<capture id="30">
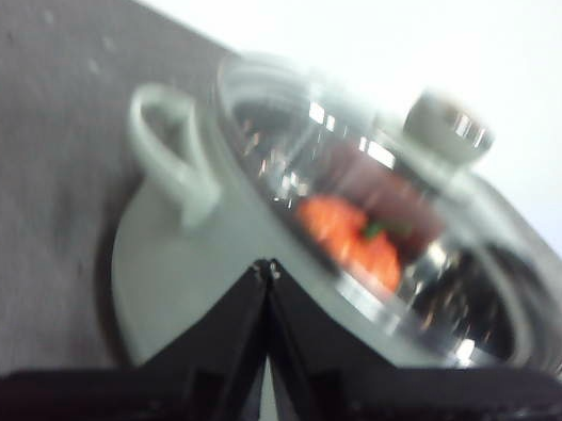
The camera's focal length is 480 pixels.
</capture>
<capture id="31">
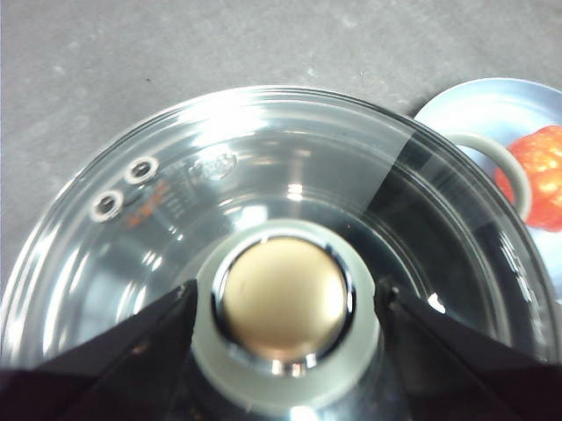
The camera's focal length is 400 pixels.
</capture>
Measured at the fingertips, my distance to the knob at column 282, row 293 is 0.7 cm.
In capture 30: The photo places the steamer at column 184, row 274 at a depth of 22.2 cm.
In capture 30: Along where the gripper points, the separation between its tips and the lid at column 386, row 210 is 19.5 cm.
